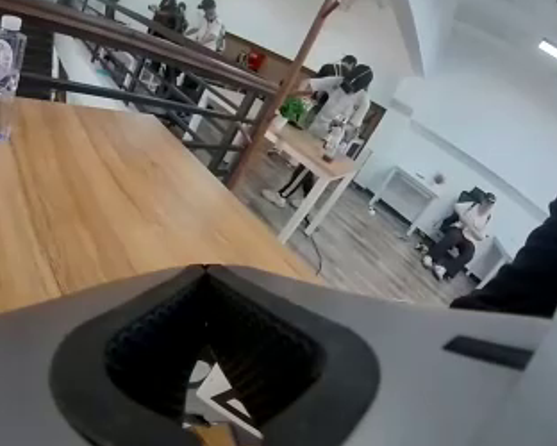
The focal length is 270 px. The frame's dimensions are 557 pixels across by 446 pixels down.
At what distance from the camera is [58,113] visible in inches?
18.03

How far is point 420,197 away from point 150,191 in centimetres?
428.1

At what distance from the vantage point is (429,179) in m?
3.837

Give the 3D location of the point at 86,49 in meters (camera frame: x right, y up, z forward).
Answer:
(-2.608, 2.302, 2.534)

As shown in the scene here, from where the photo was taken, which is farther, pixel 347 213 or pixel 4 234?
pixel 347 213

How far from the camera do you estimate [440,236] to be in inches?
156.51

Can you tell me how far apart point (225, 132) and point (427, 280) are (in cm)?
301.0

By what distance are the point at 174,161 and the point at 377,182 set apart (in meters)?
3.997

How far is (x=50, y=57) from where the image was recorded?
282.6 cm

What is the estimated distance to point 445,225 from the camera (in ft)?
12.715

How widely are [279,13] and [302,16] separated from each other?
47.6 centimetres

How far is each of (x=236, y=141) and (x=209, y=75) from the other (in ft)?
2.120

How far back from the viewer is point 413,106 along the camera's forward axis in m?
3.635

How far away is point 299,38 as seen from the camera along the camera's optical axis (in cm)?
395.0

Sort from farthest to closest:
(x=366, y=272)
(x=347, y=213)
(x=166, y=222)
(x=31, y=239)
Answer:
(x=347, y=213) > (x=366, y=272) > (x=166, y=222) > (x=31, y=239)

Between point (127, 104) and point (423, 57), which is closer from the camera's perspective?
point (127, 104)

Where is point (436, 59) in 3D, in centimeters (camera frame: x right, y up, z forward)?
(241.8, 211.3, 331.5)

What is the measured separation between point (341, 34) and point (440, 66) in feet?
5.280

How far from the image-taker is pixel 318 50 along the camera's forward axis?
3.989 meters

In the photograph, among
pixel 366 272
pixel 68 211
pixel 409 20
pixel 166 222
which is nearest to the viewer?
pixel 68 211

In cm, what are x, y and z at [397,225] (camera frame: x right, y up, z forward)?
(176.9, -9.6, 417.2)

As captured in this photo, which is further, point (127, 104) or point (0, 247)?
point (127, 104)

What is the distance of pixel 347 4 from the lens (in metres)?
3.464
